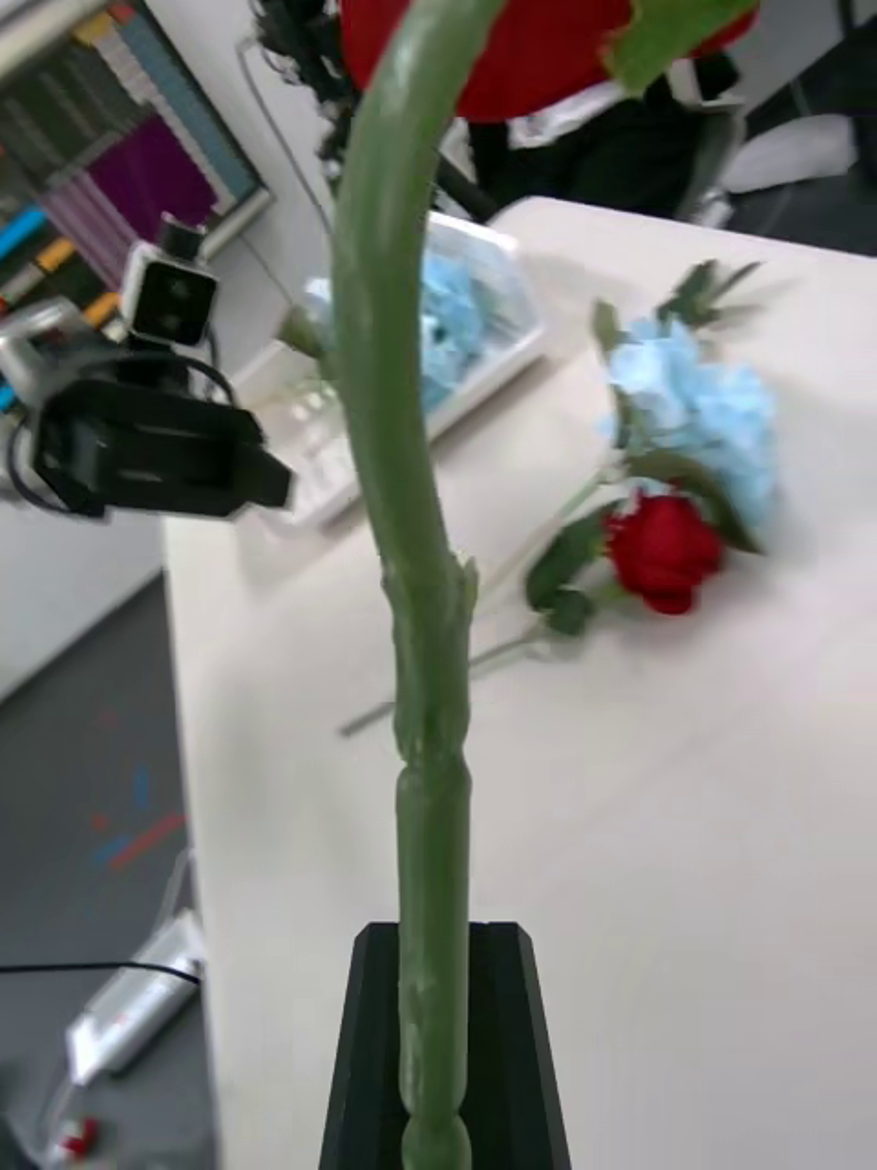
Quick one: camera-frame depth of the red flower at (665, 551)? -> about 0.433 m
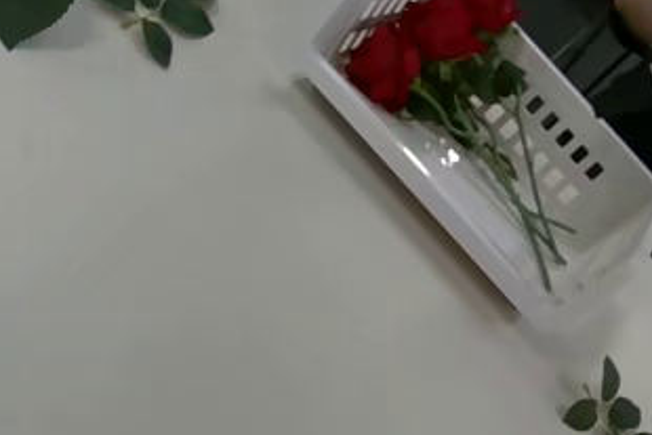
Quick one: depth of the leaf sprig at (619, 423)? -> about 0.762 m
